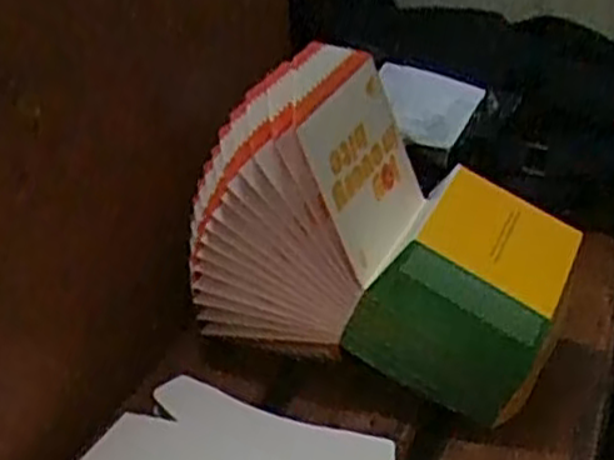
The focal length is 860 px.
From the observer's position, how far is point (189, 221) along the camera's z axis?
0.570 metres

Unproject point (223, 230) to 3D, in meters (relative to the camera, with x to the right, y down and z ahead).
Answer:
(-0.052, 0.000, 0.534)

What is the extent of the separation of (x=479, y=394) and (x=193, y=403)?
178mm

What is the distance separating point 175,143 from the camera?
55.2 centimetres

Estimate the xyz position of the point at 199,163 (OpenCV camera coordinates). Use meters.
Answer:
(-0.070, -0.043, 0.554)

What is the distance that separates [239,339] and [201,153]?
0.127 meters

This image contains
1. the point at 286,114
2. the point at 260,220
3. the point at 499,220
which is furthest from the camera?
the point at 499,220

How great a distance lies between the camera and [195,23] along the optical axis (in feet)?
1.612

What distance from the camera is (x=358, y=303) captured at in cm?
51.3

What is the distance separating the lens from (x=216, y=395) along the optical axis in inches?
21.21

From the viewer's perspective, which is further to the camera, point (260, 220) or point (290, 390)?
point (290, 390)

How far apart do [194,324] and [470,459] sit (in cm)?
20.1

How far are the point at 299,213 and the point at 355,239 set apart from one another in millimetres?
36

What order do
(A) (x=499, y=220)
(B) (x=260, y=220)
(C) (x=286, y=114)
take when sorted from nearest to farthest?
(C) (x=286, y=114) → (B) (x=260, y=220) → (A) (x=499, y=220)

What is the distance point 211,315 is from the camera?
573 mm

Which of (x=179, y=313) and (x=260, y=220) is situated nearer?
(x=260, y=220)

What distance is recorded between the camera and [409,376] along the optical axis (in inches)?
21.06

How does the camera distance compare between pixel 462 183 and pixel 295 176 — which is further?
pixel 462 183

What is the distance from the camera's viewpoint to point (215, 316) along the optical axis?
0.572m

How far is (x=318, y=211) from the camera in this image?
0.489m

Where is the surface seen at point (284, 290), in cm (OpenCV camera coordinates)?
(-1.4, 3.8, 53.8)

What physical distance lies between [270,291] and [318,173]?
4.05 inches

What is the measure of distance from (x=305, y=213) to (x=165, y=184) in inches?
4.75
